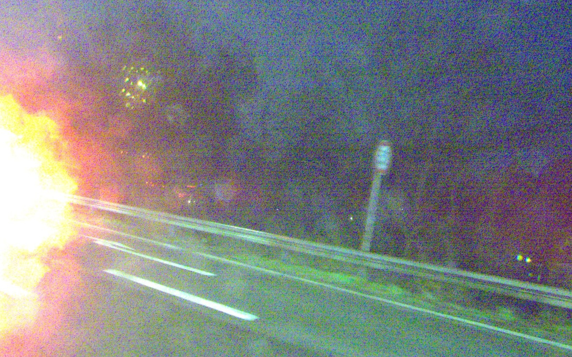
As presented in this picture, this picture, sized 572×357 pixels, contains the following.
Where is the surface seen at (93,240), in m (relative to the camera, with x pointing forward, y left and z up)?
(9.67, 4.86, -1.53)

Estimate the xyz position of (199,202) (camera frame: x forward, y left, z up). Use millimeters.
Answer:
(19713, 4416, -1191)

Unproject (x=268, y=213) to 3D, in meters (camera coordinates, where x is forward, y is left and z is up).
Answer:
(18.46, 0.85, -1.62)

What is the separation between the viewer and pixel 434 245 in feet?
38.2

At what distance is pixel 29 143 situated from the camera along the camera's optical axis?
73.6ft

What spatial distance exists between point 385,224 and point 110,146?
47.1 ft

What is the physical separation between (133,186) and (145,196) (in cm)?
86

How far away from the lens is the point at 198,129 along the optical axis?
20360 mm

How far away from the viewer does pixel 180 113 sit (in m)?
19.5

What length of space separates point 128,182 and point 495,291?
16001mm

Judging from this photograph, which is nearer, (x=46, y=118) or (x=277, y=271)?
(x=277, y=271)

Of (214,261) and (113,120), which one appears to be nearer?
(214,261)

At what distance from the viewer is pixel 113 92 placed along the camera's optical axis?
1899 centimetres

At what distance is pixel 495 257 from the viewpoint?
10930 mm

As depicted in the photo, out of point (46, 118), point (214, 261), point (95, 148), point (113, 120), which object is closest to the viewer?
point (214, 261)

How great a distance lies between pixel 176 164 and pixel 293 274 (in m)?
13.3

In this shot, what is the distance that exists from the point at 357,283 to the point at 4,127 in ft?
98.7

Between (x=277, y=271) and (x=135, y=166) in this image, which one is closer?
(x=277, y=271)

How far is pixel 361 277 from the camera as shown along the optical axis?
8.59 meters

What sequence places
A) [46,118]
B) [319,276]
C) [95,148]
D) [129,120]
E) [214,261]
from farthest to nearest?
[46,118] → [95,148] → [129,120] → [214,261] → [319,276]

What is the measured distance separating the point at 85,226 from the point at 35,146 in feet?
42.3

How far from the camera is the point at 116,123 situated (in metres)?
19.5

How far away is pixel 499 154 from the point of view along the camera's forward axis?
12056 millimetres
